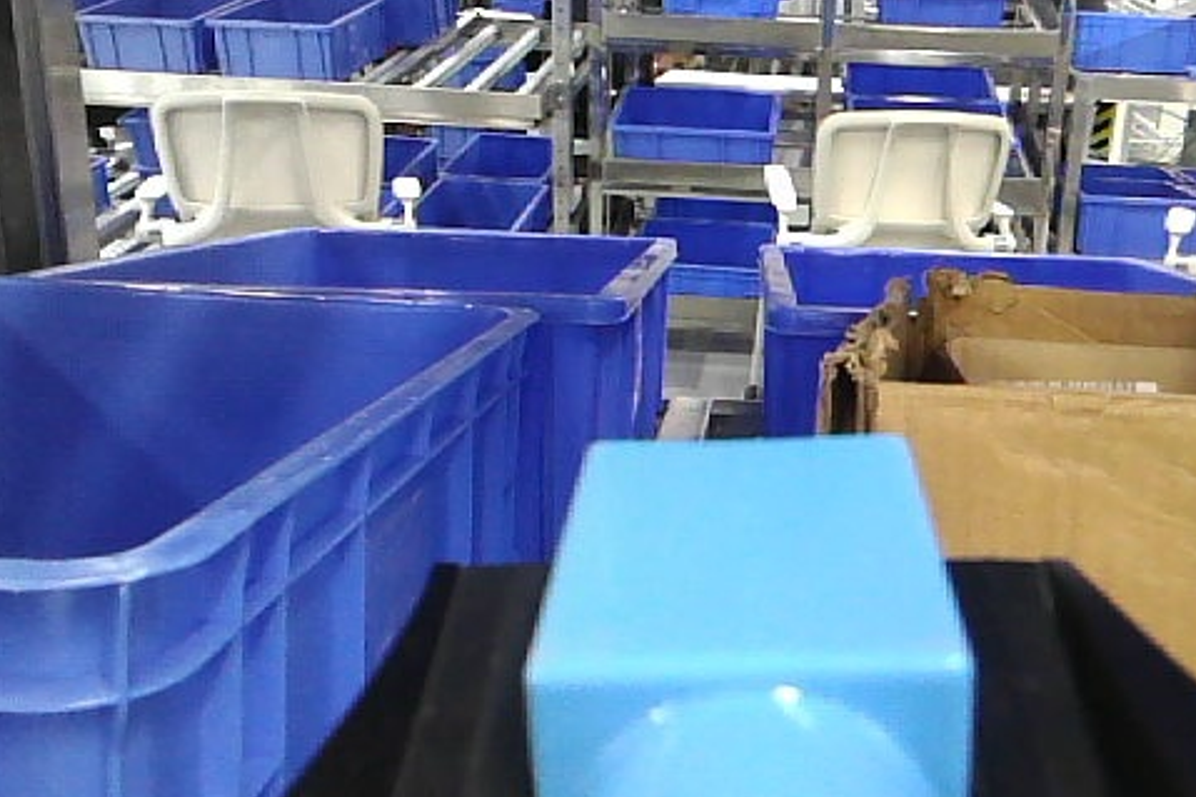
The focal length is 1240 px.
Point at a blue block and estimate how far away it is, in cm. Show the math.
Location: (752, 683)
Opposite edges: (528, 697), (972, 697)
Size in the image = 972 − 528 = 444 px
Actual size ≈ 2.9 cm
Distance from the camera = focal length × actual size / size in the image = 1240 × 2.9 / 444 = 8.1 cm
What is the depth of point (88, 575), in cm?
24.5
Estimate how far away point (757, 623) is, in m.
0.086
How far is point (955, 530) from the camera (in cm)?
33.5
